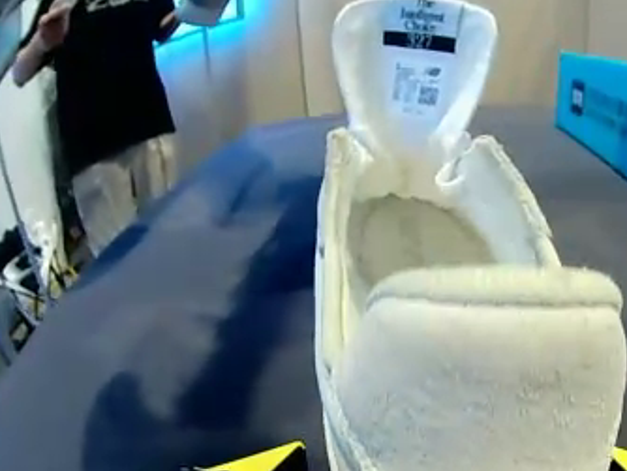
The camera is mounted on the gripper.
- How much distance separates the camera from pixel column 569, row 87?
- 20.1 inches
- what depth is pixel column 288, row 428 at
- 6.8 inches
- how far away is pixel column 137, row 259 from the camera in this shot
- 15.9 inches
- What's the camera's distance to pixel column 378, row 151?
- 7.5 inches
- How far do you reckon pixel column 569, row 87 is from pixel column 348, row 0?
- 54.5 inches
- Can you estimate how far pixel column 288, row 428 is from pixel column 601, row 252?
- 9.9 inches
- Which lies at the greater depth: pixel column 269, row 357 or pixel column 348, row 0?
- pixel column 348, row 0
